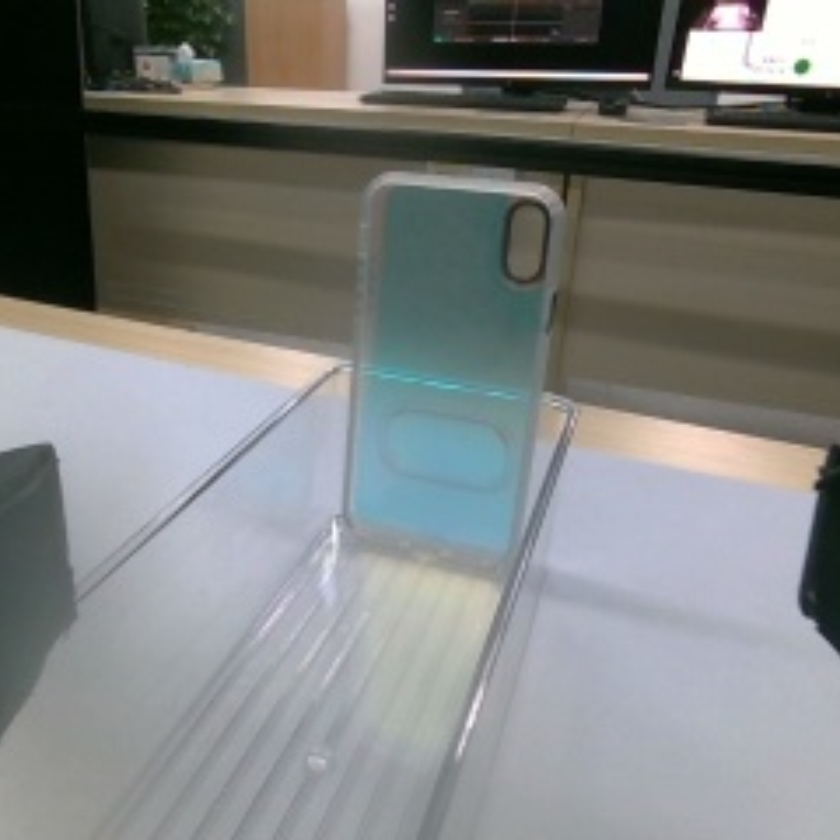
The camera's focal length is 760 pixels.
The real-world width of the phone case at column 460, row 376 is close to 7.3 centimetres.
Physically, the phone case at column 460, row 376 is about 14.8 centimetres in length.
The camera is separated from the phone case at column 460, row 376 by 29.1 centimetres.
